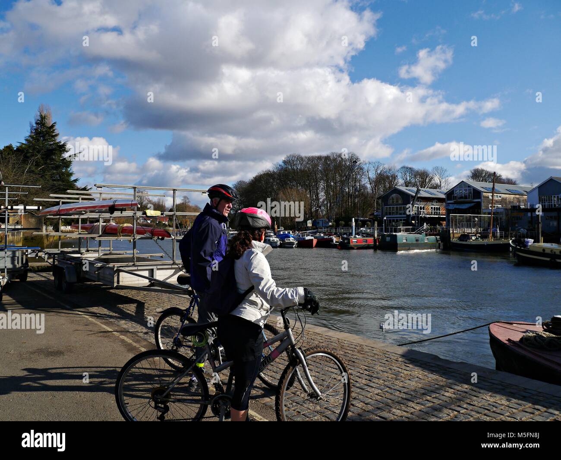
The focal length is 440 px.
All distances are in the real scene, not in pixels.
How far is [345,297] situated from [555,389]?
14588 millimetres

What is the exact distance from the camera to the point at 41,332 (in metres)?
7.64

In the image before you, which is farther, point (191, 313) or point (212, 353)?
point (191, 313)

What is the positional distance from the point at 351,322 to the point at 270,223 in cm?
1091

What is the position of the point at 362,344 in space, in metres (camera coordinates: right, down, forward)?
(1.35, 1.89, 7.28)

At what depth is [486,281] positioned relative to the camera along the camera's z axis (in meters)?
27.8

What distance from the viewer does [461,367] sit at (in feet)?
19.9

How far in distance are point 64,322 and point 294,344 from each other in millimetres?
6442

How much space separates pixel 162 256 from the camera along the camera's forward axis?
11672 millimetres

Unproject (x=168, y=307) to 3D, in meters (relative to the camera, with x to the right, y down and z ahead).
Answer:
(-2.63, 1.82, 10.34)

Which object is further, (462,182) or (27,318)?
(462,182)

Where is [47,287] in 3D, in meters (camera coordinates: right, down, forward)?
(-7.20, 1.78, 13.59)

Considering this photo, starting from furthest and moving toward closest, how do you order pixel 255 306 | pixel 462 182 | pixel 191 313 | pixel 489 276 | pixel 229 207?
1. pixel 462 182
2. pixel 489 276
3. pixel 191 313
4. pixel 229 207
5. pixel 255 306

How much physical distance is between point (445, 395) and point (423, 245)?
200 ft

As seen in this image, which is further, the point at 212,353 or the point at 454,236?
the point at 454,236

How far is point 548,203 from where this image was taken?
68.6 metres

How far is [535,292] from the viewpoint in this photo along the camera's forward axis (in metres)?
22.9

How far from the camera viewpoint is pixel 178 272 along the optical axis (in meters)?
10.3

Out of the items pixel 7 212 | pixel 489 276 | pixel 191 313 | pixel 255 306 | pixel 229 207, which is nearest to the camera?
pixel 255 306

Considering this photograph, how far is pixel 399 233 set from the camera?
206 feet

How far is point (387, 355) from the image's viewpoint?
662 cm

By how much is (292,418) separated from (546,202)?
7755 cm

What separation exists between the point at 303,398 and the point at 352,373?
6.77 ft
